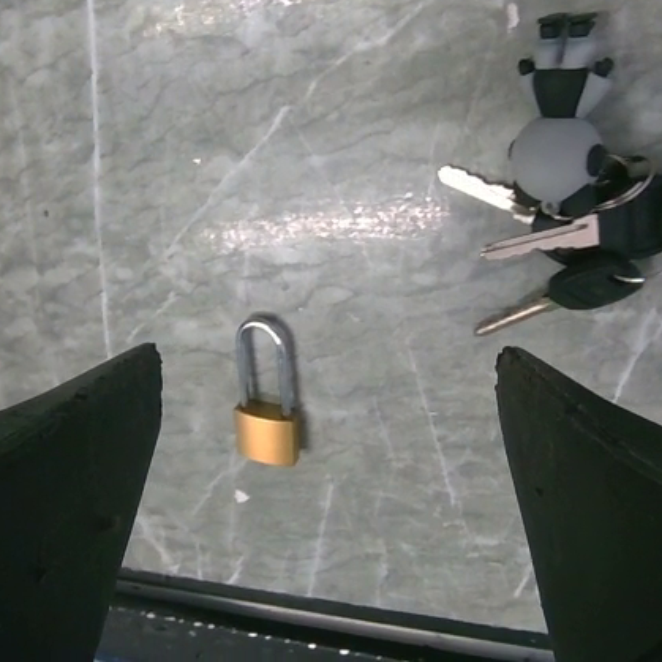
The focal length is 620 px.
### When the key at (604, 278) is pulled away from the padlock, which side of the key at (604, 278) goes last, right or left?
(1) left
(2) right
1

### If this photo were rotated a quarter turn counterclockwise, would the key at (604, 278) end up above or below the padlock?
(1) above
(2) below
1

